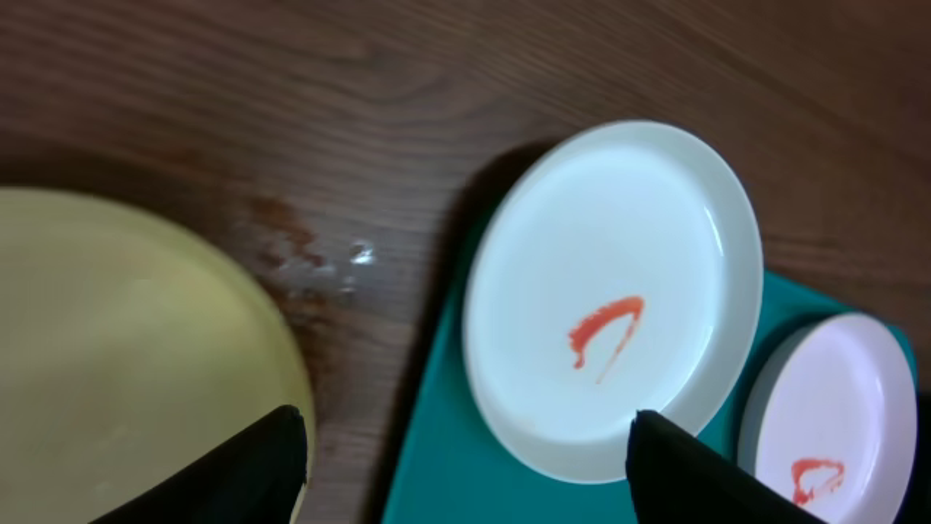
To reach the plate at (x=616, y=290), the hand has to go right.
Measured at the fingertips, my distance to the blue tray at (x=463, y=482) is 16.6 centimetres.
